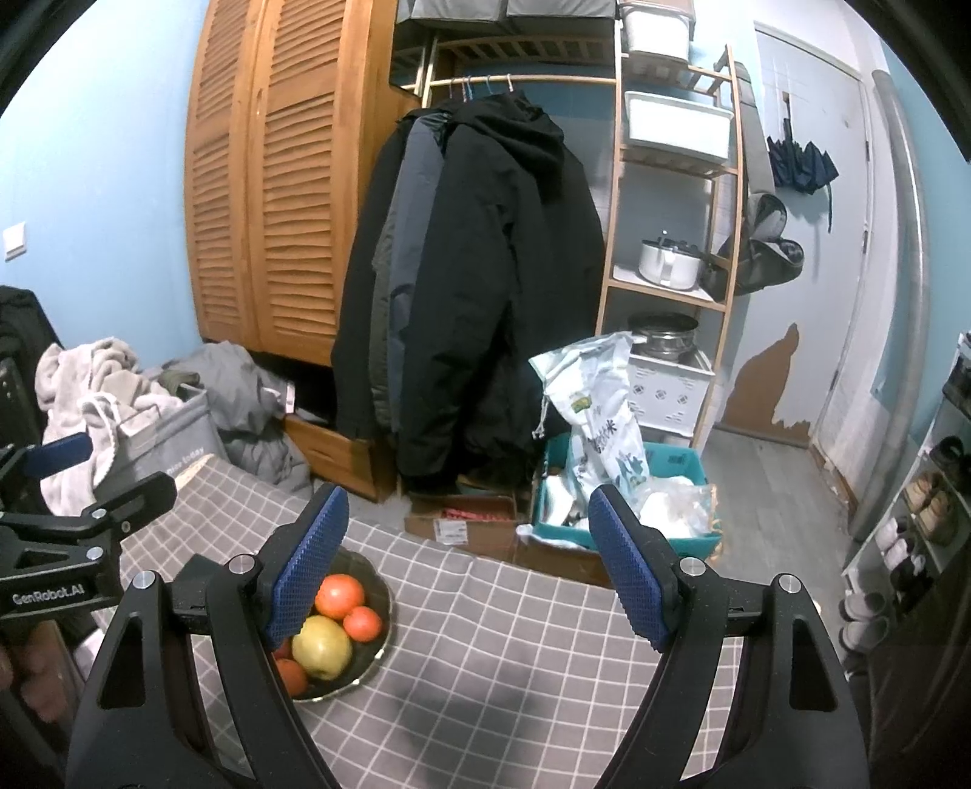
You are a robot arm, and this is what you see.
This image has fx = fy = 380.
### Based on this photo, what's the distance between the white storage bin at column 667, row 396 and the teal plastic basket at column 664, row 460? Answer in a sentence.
The distance from the white storage bin at column 667, row 396 to the teal plastic basket at column 664, row 460 is 5.7 inches.

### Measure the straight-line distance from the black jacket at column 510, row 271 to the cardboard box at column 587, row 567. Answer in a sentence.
A string stretched from the black jacket at column 510, row 271 to the cardboard box at column 587, row 567 would measure 21.6 inches.

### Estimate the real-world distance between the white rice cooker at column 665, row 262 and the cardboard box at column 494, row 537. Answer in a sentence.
distance from the white rice cooker at column 665, row 262 to the cardboard box at column 494, row 537 is roughly 28.7 inches

